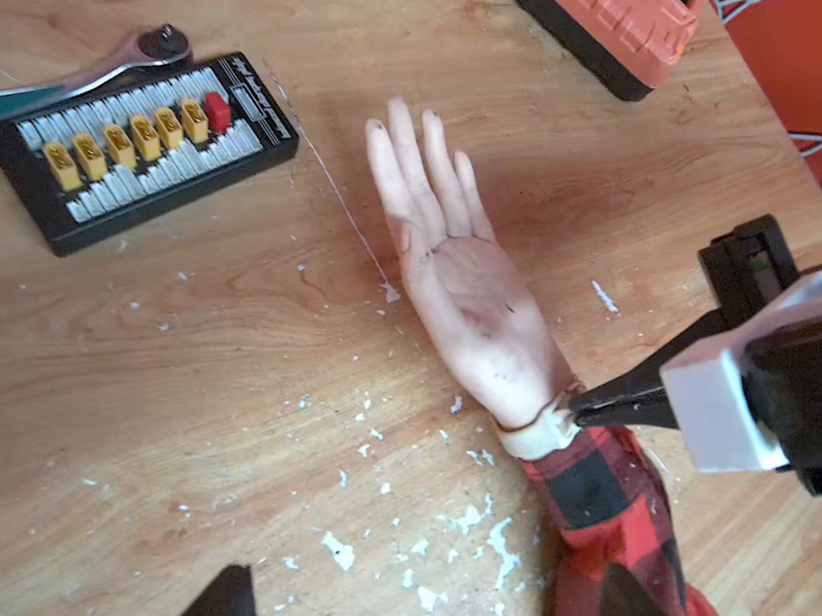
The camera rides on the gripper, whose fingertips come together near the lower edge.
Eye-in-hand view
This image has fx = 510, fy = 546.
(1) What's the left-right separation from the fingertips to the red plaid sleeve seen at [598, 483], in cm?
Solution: It comes to 9.0 cm to the right.
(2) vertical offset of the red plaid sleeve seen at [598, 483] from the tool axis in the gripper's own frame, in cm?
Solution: Go 10.8 cm down.
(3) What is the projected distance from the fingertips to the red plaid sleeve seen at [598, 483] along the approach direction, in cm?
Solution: 13.0 cm in the pointing direction.
